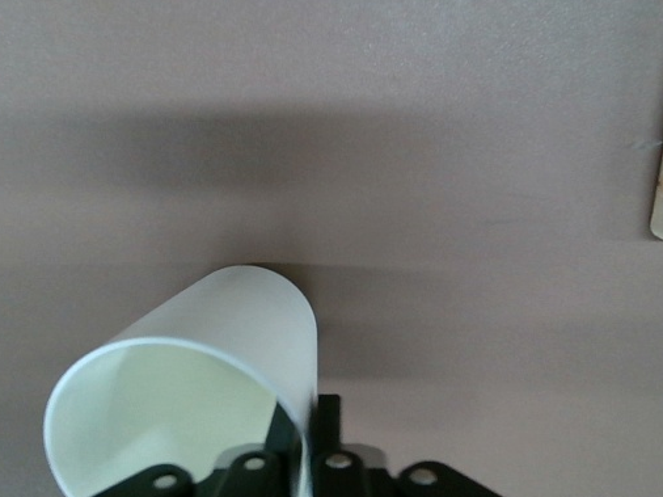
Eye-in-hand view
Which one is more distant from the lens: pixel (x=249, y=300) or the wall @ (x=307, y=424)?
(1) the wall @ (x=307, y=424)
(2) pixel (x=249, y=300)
(2) pixel (x=249, y=300)
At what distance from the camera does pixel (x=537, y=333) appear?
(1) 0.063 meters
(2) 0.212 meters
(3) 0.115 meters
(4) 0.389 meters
(2) 0.212 meters
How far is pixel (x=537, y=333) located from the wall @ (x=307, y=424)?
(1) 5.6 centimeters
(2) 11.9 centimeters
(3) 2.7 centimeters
(2) 11.9 centimeters
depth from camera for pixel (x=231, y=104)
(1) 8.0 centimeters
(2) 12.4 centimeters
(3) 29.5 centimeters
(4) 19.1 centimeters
(4) 19.1 centimeters
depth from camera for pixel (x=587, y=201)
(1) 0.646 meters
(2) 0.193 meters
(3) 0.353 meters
(2) 0.193 meters
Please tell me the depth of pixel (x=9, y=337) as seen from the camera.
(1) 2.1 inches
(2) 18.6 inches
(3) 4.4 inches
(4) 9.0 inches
(4) 9.0 inches
